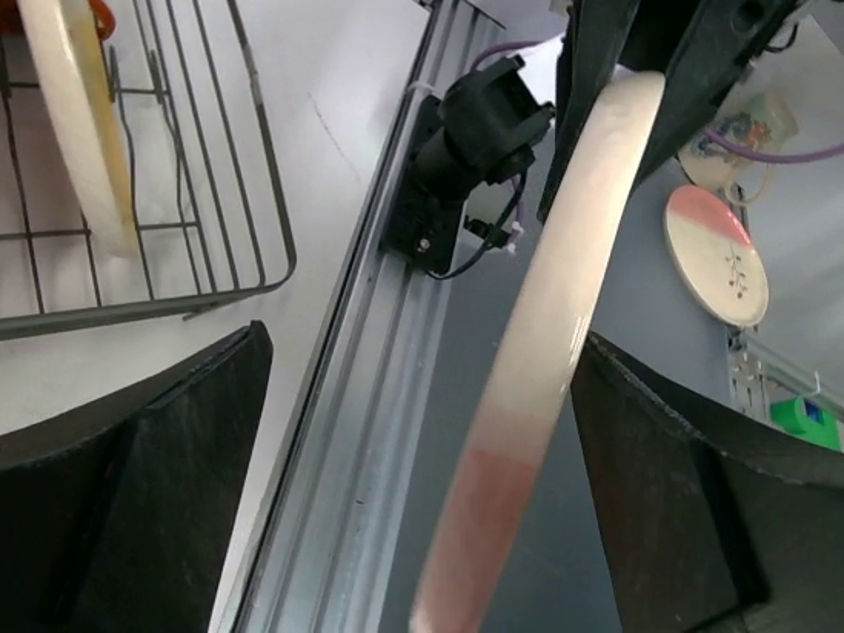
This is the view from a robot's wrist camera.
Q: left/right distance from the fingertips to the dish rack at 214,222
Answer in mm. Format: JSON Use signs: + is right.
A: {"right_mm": -170}
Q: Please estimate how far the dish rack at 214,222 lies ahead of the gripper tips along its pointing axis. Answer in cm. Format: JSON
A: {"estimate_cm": 23}
